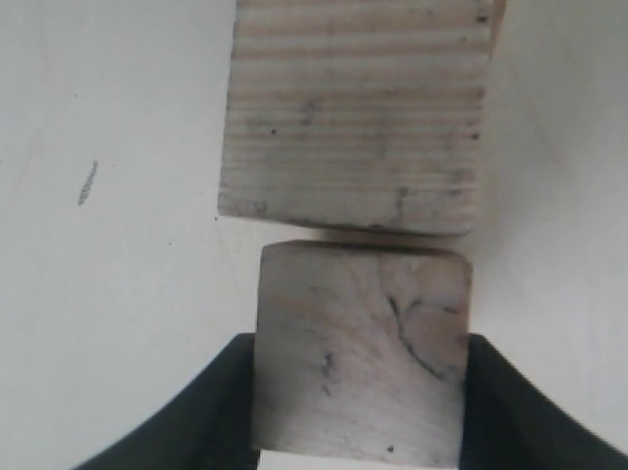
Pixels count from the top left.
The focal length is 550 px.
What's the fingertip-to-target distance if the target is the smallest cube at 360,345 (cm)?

2.7 centimeters

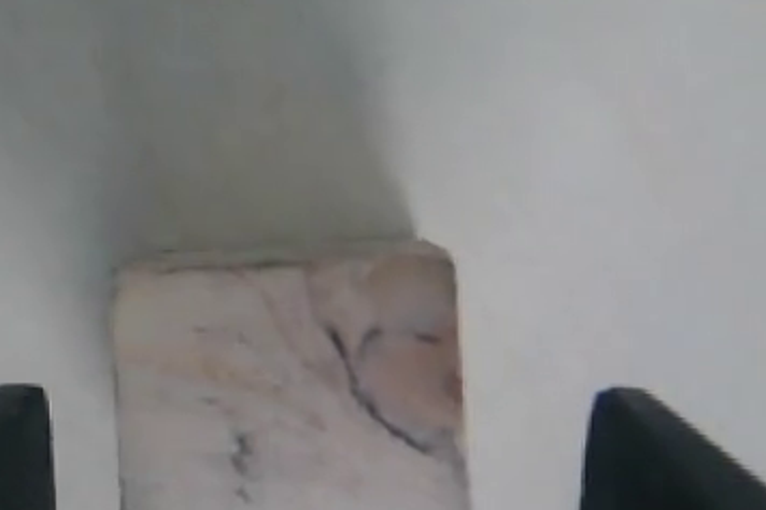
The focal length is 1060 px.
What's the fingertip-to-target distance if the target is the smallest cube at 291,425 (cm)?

0.4 centimeters

